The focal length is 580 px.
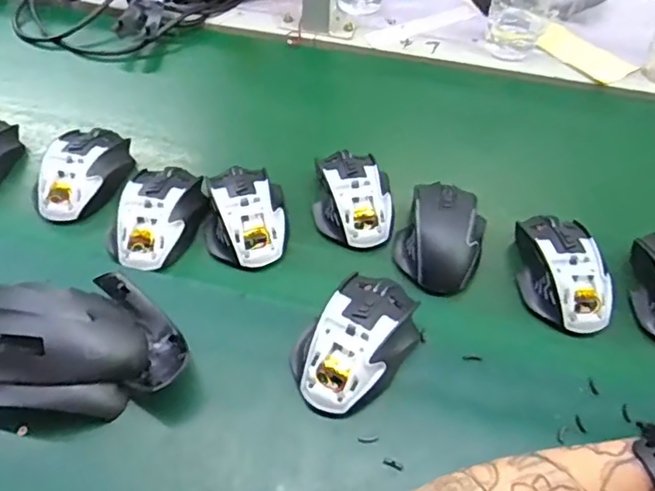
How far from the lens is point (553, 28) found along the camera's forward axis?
2.601 ft

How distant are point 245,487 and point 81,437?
12.0 centimetres

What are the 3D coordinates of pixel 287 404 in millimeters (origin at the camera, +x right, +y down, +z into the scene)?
(-29, 115, 426)

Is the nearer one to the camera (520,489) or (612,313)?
(520,489)

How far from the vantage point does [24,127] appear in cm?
62.3

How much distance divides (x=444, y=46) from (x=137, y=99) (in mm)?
384

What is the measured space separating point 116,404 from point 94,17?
0.54m

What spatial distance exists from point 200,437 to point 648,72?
68.6 centimetres

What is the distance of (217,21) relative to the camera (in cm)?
77.0

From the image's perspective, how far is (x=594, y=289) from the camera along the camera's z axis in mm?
486

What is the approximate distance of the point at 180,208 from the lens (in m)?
0.52

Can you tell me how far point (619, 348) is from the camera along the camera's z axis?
1.560ft

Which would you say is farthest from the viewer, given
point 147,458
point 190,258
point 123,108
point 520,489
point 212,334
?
point 123,108

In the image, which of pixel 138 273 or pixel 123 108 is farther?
pixel 123 108

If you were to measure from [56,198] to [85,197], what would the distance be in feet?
0.09

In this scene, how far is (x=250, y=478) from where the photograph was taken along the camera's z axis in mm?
398

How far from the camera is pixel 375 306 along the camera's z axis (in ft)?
1.44

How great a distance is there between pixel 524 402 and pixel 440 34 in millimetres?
500

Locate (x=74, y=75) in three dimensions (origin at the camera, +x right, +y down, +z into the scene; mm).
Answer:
(-302, -203, 688)

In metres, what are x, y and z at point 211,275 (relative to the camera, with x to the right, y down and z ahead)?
(-0.100, 0.025, 0.501)

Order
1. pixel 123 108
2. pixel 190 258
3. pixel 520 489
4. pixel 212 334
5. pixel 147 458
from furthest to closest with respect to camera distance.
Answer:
pixel 123 108
pixel 190 258
pixel 212 334
pixel 147 458
pixel 520 489

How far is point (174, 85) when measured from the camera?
672 mm

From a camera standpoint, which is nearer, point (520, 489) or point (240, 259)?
point (520, 489)
